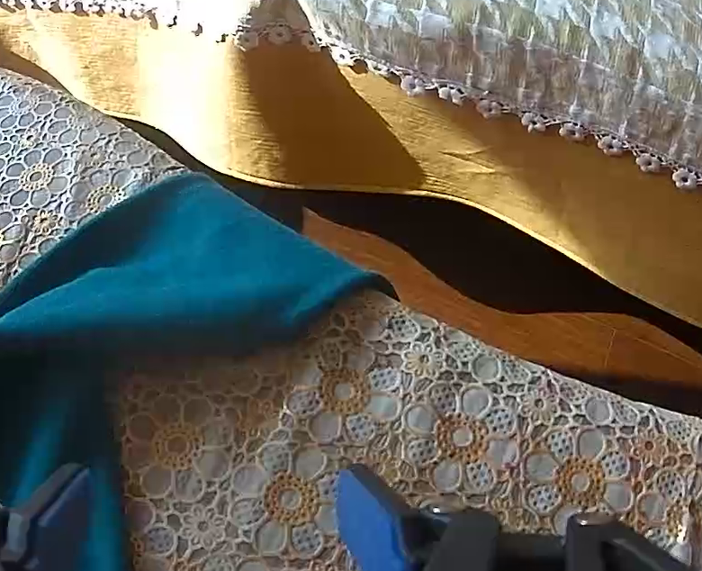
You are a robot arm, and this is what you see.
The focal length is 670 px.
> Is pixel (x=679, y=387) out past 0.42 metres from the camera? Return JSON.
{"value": true}
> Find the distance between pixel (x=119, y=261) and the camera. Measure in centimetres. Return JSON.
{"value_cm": 27}
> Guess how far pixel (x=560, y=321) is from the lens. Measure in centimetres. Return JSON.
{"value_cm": 79}
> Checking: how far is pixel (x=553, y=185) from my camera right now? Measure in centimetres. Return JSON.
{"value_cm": 57}
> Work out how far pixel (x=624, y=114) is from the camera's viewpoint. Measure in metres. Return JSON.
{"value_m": 0.47}
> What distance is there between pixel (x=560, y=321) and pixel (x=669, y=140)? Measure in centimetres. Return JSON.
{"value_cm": 36}
